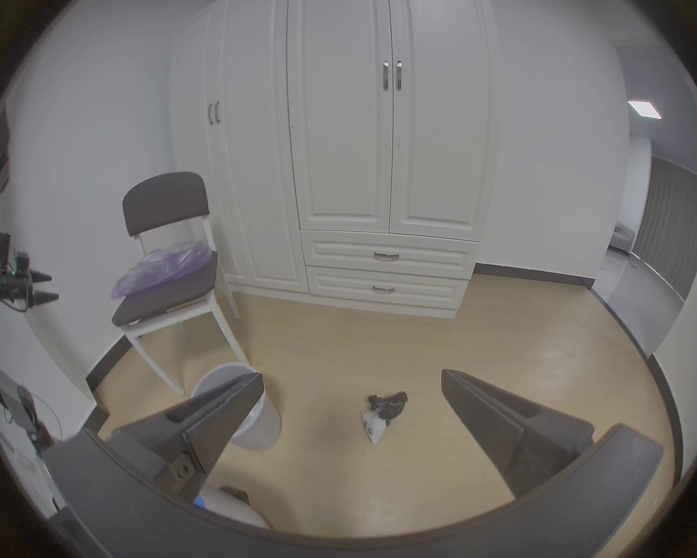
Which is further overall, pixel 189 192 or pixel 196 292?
pixel 189 192

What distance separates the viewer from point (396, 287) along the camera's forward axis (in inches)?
36.42

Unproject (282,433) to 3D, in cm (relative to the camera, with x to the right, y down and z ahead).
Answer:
(-22.2, 52.1, 52.6)

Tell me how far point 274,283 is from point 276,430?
775 mm

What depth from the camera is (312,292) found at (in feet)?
3.488

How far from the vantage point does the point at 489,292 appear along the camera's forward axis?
1151 mm

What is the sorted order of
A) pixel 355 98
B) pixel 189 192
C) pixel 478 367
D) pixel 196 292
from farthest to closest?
pixel 478 367 > pixel 189 192 > pixel 355 98 > pixel 196 292

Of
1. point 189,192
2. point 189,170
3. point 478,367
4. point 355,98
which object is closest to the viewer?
point 355,98

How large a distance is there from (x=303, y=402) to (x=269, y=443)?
195 mm

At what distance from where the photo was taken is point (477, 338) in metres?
0.838

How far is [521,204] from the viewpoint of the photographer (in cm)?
100.2

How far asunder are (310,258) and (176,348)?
893 millimetres

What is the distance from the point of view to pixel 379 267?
87.9 cm

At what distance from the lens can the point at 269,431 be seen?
0.454 meters

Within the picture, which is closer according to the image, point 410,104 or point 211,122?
point 410,104

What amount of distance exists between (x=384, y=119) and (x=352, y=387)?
0.990 metres

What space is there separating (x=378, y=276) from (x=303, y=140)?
0.672m

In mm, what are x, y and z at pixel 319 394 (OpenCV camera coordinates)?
(-107, 432, 658)

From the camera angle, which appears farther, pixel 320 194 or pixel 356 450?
pixel 320 194

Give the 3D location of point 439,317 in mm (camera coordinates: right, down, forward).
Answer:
(491, 208, 973)

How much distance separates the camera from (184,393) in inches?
23.41

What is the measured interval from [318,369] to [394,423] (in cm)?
36.3

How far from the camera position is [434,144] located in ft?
1.877
